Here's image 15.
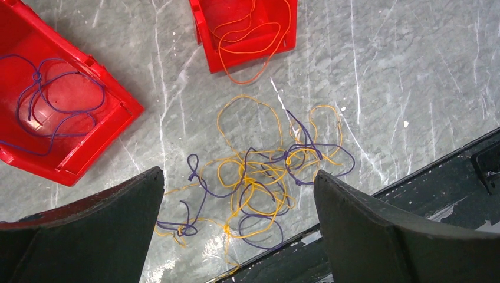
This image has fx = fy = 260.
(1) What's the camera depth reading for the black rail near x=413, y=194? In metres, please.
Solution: 0.385 meters
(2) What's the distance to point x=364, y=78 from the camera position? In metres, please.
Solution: 0.386 meters
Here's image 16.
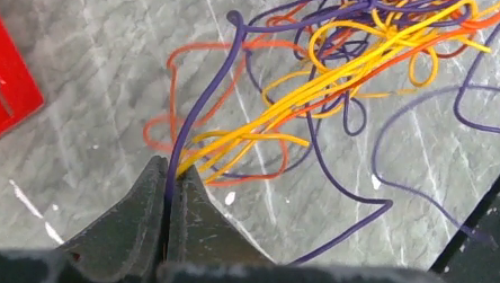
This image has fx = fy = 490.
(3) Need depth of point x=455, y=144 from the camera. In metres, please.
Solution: 0.369 meters
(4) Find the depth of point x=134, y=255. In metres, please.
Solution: 0.078 meters
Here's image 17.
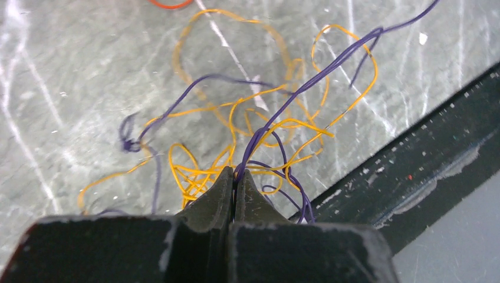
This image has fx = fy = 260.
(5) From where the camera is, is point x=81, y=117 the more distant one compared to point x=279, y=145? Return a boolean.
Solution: false
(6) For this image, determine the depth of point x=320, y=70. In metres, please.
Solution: 0.233 meters
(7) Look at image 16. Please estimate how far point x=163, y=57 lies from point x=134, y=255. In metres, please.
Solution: 0.203 meters
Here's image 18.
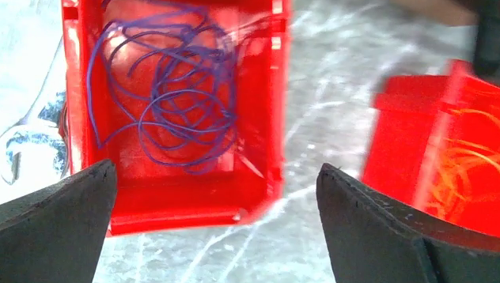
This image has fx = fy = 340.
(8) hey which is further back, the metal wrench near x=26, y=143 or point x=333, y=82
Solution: point x=333, y=82
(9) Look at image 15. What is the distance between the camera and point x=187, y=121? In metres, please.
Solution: 0.340 meters
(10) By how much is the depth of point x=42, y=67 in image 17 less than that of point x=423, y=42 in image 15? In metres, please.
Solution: 0.225 meters
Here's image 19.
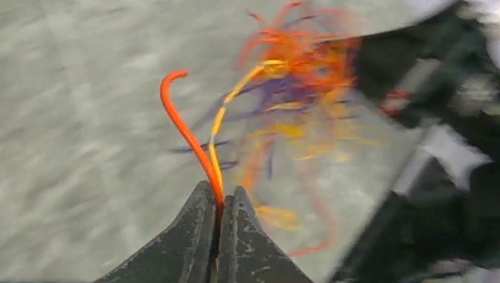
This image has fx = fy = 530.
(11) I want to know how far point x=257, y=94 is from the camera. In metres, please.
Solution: 0.494 meters
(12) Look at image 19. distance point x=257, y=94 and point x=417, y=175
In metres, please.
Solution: 0.212 meters
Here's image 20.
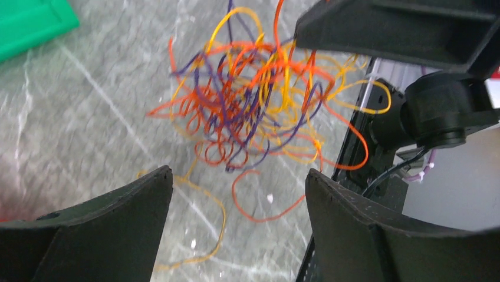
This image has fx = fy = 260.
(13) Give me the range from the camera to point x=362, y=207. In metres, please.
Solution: 0.089 meters
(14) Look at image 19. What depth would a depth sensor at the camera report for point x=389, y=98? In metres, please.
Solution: 0.380 meters
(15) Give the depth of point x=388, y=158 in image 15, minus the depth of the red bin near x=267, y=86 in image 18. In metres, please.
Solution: 0.179 meters
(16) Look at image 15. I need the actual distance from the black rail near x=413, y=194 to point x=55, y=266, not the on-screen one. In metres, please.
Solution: 0.441 meters
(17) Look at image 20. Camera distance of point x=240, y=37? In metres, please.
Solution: 0.368 meters
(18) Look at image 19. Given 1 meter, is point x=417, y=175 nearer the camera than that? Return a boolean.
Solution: true
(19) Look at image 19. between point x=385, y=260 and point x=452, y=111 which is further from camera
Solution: point x=385, y=260
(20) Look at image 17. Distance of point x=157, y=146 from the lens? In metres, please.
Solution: 0.213 meters
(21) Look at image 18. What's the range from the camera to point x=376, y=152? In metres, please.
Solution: 0.315 meters
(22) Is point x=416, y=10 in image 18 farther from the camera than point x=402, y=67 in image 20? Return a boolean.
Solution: false
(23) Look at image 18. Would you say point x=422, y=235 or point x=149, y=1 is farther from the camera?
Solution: point x=149, y=1
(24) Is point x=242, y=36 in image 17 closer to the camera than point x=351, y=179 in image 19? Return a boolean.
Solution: true
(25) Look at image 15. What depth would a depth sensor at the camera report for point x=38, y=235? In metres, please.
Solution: 0.060 meters
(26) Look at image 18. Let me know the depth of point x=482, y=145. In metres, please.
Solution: 0.319 meters
